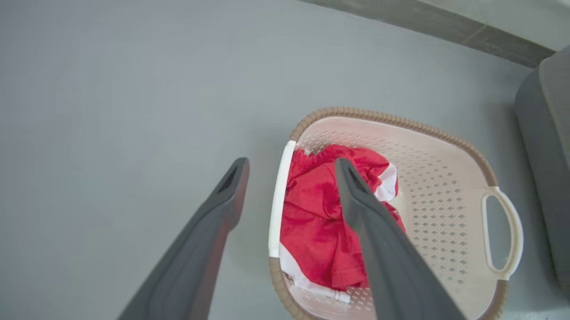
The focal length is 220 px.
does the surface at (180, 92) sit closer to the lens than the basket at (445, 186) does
nope
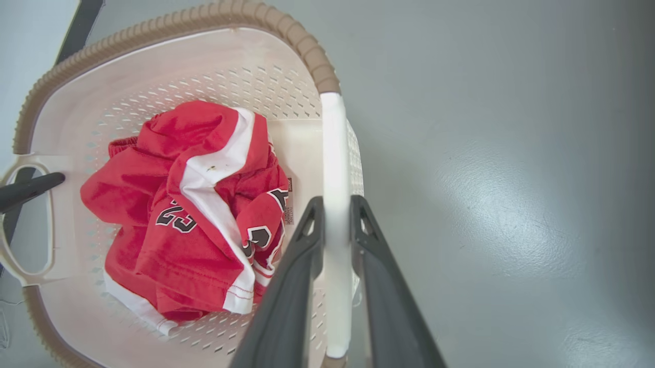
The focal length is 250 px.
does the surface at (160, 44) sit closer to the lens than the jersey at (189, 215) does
yep
